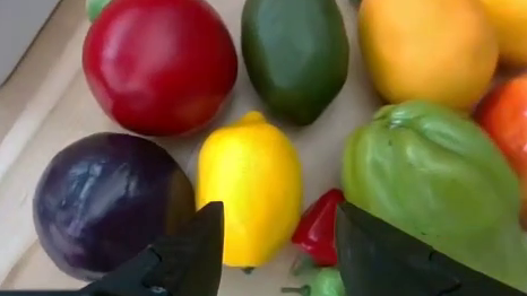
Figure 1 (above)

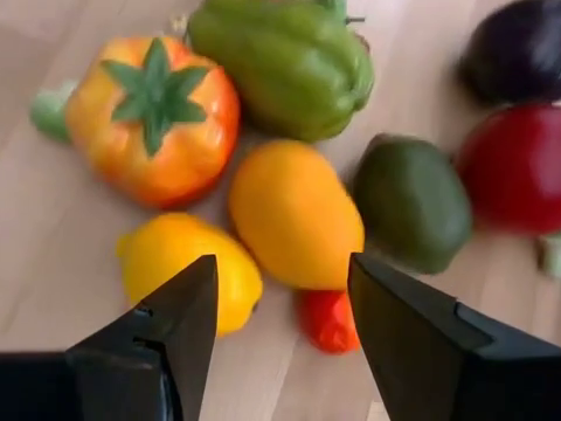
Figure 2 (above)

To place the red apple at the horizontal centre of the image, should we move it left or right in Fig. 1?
right
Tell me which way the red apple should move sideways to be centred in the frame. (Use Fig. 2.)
left
